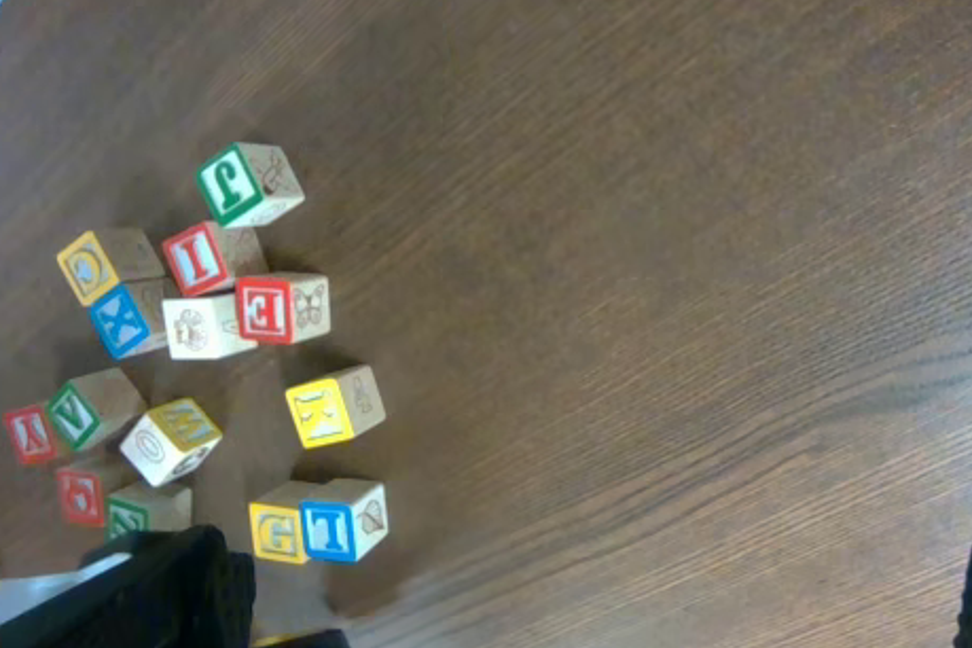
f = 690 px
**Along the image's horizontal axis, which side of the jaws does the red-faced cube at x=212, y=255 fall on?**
left

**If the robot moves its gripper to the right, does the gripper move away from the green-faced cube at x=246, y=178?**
yes

